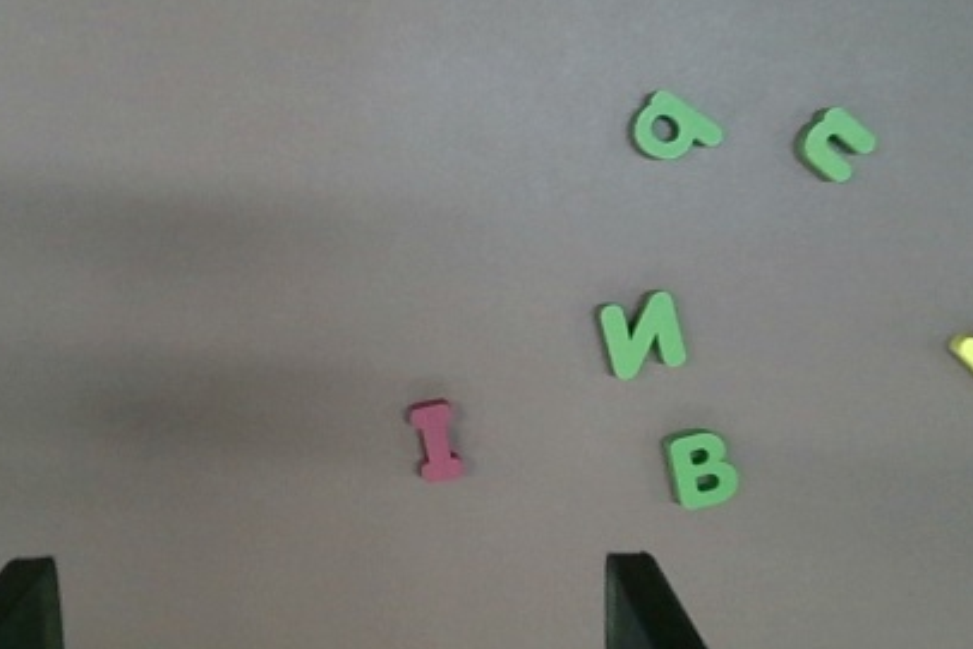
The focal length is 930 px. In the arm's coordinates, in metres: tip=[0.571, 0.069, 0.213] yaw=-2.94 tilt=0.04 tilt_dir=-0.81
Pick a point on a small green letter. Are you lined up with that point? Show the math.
Small green letter: at (708, 480)
Spot straight below the gripper: (376, 333)
Error right in the picture ≈ 0.138 m
Error up in the picture ≈ -0.064 m
Picture right, in the arm's axes = (cos(yaw), sin(yaw)) = (cos(-2.94), sin(-2.94)) = (-0.980, -0.200)
Picture up, in the arm's axes = (-sin(yaw), cos(yaw)) = (0.200, -0.980)
Move = error right * picture right + error up * picture up = 0.138 * (-0.980, -0.200) + (-0.064) * (0.200, -0.980) = (-0.148, 0.035) m
Target = tip + move = (0.571, 0.069) + (-0.148, 0.035) = (0.423, 0.104) m
Length of the move = sqrt((-0.148)^2 + 0.035^2) = 0.152 m
Lined up (within 0.02 m)? 0.152 >= 0.02, so no
